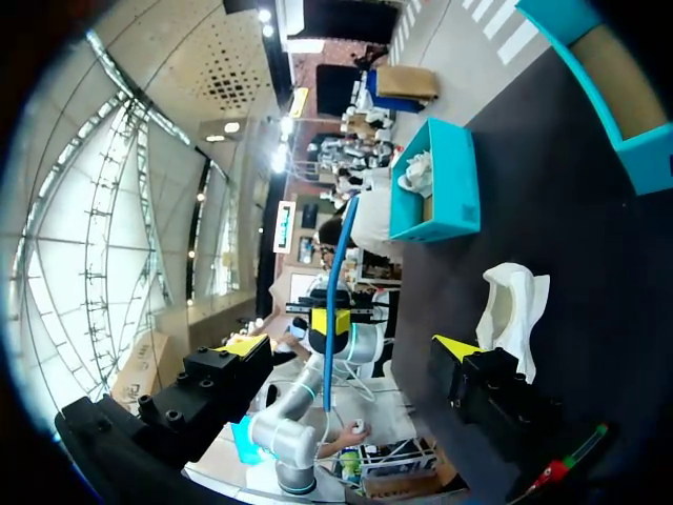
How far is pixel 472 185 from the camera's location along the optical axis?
0.48 meters

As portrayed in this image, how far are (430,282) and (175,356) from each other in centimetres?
583.7

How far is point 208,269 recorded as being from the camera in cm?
553.0

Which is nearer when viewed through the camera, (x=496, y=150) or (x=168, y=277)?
(x=496, y=150)

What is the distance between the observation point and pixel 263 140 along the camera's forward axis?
558.3 centimetres

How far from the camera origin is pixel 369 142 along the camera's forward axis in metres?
4.42

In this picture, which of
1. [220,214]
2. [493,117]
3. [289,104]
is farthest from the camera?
[220,214]

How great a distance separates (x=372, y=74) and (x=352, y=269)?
281.1 cm

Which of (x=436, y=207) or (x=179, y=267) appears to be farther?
(x=179, y=267)

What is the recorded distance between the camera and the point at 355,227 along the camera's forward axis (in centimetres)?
131.9

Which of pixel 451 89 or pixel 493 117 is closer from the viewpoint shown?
pixel 493 117

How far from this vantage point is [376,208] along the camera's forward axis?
131.1 cm

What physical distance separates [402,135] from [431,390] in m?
4.12

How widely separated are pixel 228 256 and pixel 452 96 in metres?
6.84

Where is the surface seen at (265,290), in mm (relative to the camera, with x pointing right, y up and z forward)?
(-2921, -1088, 7086)

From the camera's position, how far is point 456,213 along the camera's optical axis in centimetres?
47.2

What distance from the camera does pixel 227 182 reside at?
18.523 ft

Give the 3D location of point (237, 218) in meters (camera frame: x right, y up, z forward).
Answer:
(-3.561, 1.262, 6.174)

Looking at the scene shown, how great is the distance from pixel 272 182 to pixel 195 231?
9.419 feet

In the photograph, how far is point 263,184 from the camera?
21.009 feet

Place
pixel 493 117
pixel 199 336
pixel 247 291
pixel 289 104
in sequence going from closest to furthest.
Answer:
pixel 493 117 < pixel 199 336 < pixel 289 104 < pixel 247 291

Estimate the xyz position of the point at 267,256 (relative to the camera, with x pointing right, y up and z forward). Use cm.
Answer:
(-278.0, 8.9, 698.8)

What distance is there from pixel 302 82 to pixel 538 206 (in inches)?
278.35
